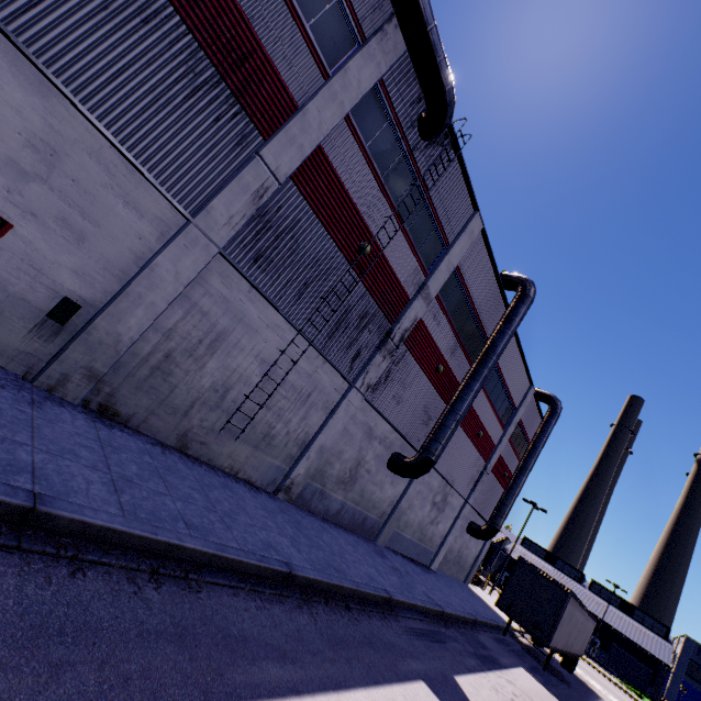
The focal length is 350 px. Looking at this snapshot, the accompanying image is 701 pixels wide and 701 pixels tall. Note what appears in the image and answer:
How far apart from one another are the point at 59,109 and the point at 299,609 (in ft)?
35.1

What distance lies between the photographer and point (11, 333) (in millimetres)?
7116

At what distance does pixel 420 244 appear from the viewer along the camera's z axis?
578 inches

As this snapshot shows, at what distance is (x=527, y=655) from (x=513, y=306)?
19.3 m

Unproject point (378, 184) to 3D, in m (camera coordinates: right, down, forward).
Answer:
(0.99, -5.80, 12.24)

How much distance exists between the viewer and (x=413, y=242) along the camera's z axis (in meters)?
14.2

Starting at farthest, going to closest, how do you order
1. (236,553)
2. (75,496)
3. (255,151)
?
(255,151) > (236,553) > (75,496)

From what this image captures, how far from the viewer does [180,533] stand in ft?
19.1

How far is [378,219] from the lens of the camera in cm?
1266

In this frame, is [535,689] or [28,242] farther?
[535,689]

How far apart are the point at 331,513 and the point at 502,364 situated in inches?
567

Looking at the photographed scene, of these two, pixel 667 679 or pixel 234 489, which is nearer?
pixel 234 489

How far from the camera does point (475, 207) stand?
16.1 meters

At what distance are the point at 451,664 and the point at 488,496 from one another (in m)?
19.3

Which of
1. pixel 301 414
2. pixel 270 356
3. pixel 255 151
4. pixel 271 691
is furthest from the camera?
pixel 301 414

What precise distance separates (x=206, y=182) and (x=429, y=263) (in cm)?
968

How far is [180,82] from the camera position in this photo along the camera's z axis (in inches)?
309

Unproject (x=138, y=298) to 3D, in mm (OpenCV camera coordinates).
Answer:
(-4941, -1221, 8231)

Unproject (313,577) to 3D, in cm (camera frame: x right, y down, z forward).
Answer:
(-83, 517, 802)

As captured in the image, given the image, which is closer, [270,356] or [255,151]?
[255,151]

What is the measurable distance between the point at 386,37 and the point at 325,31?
82.4 inches

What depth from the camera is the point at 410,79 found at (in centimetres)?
1197

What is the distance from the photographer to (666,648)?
168 feet
